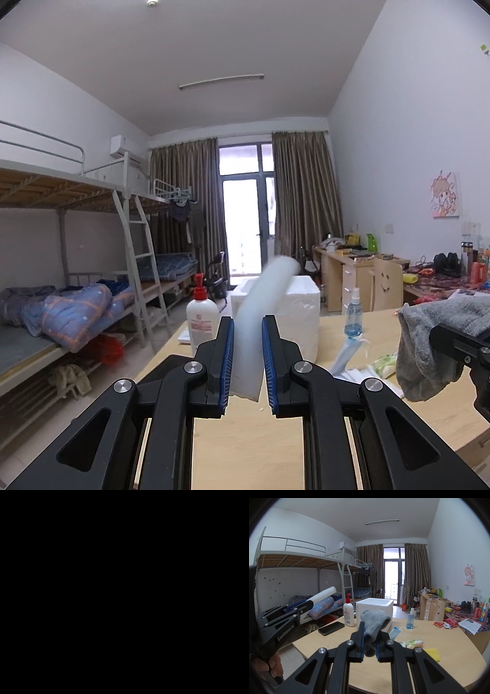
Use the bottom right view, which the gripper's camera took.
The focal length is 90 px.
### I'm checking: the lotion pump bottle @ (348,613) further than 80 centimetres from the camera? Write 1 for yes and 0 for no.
0

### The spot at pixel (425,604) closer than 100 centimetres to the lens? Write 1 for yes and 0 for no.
0

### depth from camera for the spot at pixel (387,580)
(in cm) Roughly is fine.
The camera is 386 centimetres from the spot at pixel (387,580).

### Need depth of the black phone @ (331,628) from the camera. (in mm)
477 millimetres.

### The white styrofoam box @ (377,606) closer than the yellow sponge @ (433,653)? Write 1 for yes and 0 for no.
0

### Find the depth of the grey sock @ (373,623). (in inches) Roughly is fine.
Roughly 4 inches from the viewpoint.

